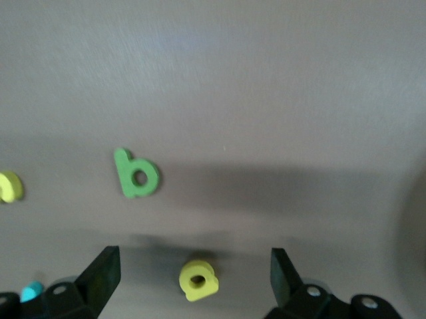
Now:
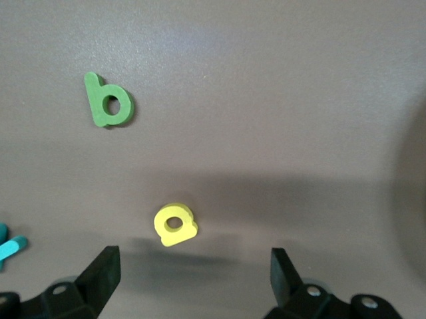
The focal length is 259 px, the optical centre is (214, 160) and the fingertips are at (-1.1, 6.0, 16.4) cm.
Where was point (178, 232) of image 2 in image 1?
[201, 289]
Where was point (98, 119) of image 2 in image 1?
[127, 191]
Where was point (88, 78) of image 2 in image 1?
[117, 154]
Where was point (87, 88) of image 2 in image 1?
[117, 163]
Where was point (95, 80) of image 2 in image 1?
[124, 156]
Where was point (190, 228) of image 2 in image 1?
[212, 285]
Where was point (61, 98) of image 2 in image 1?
[92, 170]
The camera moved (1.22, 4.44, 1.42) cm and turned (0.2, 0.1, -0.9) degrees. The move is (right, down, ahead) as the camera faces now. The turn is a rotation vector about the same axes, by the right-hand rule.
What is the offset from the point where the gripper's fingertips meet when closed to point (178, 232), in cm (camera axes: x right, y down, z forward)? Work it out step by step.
Match in image 1: (201, 289)
Lens distortion: small
With the camera's turn undone = (201, 289) rotated by (-0.2, -0.1, 0.9) degrees = (198, 290)
Disparity in y = 290 - 232 = 58 px
Pixels from centre = 290 - 160 = 130 px
Depth = (focal length · move down - pixels from centre · move ahead) / disparity = (259 · 4.44 - 130 · 1.42) / 58 = (1149.96 - 184.6) / 58 = 965.36 / 58 = 16.6 cm
Right of the camera = (x - centre x) · depth / focal length = (178 - 214) · 16.6 / 259 = -2.3 cm
Down from the camera = (y - centre y) · depth / focal length = (232 - 160) · 16.6 / 259 = 4.6 cm
From the fingertips = (right, down, depth) - fingertips = (-2.3, 4.6, 16.6) - (-1.1, 6.0, 16.4) = (-1.2, -1.4, 0.2) cm
Is that point where the fingertips would close? maybe
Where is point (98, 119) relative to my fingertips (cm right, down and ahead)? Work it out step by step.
Match in image 1: (127, 191)
Lens distortion: small
With the camera's turn undone = (127, 191) rotated by (-0.2, -0.1, 0.9) degrees = (126, 191)
Disparity in y = 191 - 119 = 72 px
Pixels from centre = 191 - 160 = 31 px
Depth = (focal length · move down - pixels from centre · move ahead) / disparity = (259 · 4.44 - 31 · 1.42) / 72 = (1149.96 - 44.02) / 72 = 1105.94 / 72 = 15.4 cm
Right of the camera = (x - centre x) · depth / focal length = (98 - 214) · 15.4 / 259 = -6.9 cm
Down from the camera = (y - centre y) · depth / focal length = (119 - 160) · 15.4 / 259 = -2.4 cm
From the fingertips = (right, down, depth) - fingertips = (-6.9, -2.4, 15.4) - (-1.1, 6.0, 16.4) = (-5.8, -8.4, -1.0) cm
Is that point where the fingertips would close? no
